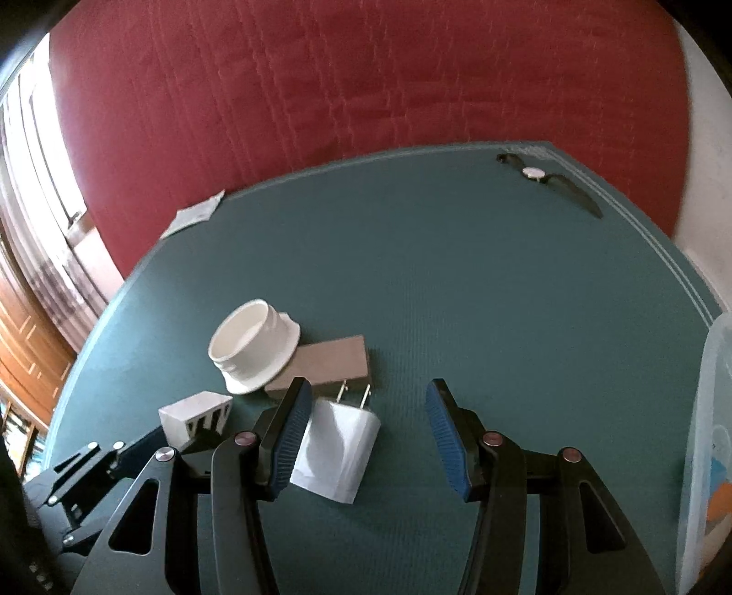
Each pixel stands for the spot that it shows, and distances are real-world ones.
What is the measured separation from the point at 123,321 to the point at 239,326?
26.2 cm

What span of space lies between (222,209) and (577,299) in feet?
1.687

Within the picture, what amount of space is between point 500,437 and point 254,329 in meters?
0.150

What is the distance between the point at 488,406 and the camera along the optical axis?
0.410 ft

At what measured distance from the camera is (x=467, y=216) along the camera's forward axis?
24.1 cm

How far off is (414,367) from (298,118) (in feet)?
1.504

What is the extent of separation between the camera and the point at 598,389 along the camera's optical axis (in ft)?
0.360

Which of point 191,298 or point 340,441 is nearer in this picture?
point 340,441

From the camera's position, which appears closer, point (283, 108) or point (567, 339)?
point (567, 339)

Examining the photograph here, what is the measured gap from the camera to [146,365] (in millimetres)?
203

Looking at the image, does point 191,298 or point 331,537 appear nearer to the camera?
point 331,537

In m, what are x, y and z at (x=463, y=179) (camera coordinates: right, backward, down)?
(0.116, -0.298, -0.158)

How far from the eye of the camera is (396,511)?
101 mm

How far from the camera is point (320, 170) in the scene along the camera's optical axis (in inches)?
16.92

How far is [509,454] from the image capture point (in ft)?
0.215

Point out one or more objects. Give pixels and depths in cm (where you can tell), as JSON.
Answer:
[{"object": "wristwatch", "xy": [544, 181], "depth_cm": 26.0}, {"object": "white plug charger", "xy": [336, 450], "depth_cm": 10.6}, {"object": "clear plastic bin", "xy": [706, 457]}]

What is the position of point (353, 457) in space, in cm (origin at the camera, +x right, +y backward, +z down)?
(-0.5, -10.4, 6.0)

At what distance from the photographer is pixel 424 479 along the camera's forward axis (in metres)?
0.108
